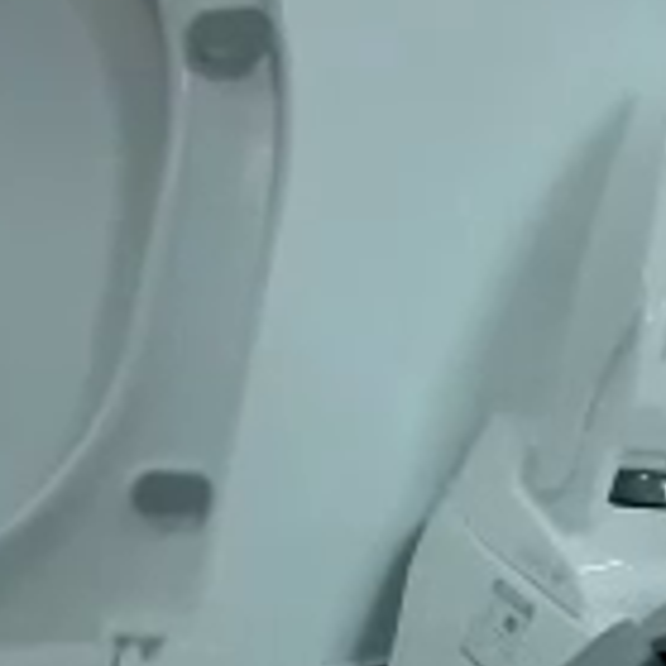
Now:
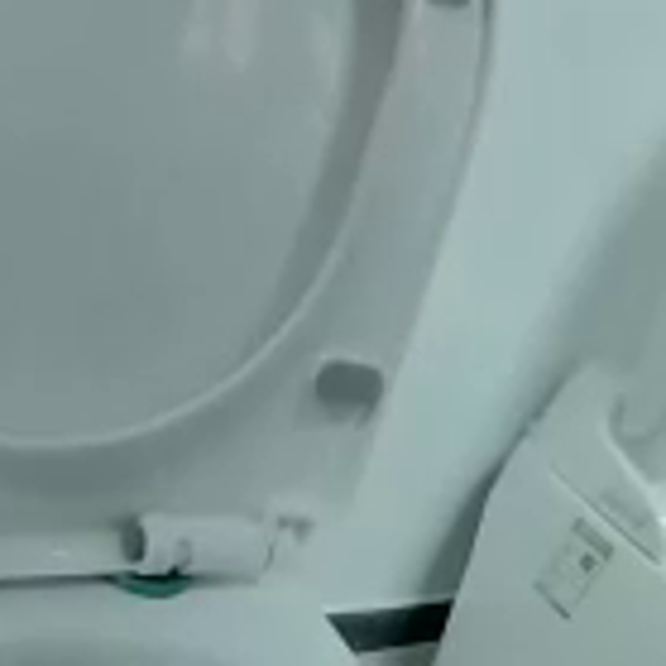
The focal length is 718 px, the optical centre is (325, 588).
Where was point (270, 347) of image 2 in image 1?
[70, 466]
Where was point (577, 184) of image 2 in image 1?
[465, 234]
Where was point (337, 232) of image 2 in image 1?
[130, 338]
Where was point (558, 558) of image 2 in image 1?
[481, 620]
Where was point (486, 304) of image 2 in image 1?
[381, 366]
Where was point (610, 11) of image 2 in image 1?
[481, 54]
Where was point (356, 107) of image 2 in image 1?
[136, 202]
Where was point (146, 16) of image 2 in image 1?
out of view
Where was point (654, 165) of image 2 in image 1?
[546, 206]
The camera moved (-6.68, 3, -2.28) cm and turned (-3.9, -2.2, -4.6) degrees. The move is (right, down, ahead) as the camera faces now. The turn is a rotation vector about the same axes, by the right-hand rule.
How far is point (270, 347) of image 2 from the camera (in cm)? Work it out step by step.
Match in image 1: (70, 466)
Lens distortion: too large to triangulate
Depth by eye ≈ 31.5 cm
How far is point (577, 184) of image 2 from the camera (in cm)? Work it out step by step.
Match in image 1: (465, 234)
Lens distortion: too large to triangulate
Depth by eye ≈ 68.6 cm
